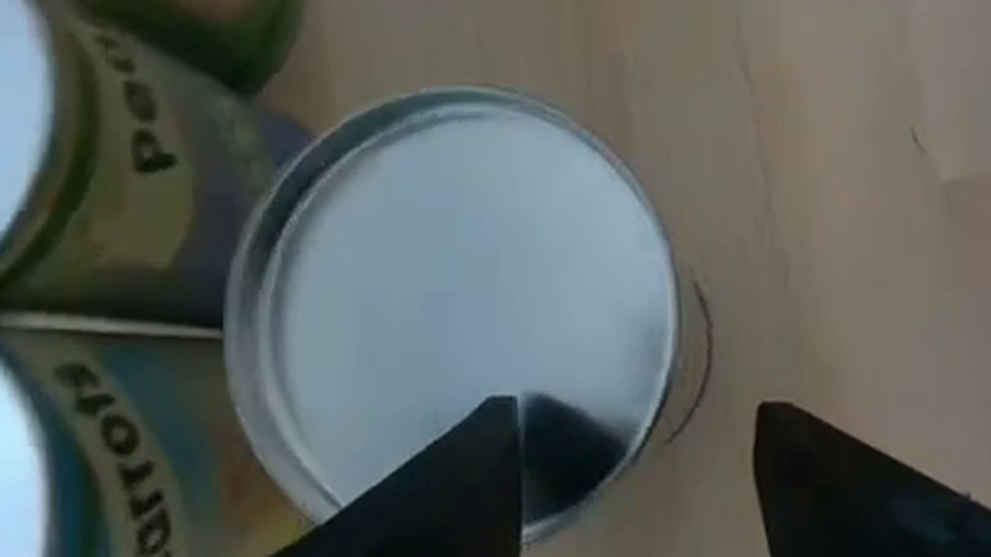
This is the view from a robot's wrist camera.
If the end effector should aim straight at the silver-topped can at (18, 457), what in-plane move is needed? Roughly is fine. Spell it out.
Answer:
Left: one hundred one millimetres and down: eleven millimetres
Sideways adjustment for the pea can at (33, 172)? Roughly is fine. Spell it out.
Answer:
Left: one hundred one millimetres
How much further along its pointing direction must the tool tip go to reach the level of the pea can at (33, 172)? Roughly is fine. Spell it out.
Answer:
Thirty-three millimetres
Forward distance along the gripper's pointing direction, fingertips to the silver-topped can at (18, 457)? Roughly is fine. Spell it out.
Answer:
Fourteen millimetres
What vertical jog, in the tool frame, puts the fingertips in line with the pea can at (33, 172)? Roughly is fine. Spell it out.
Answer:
Up: thirty-two millimetres
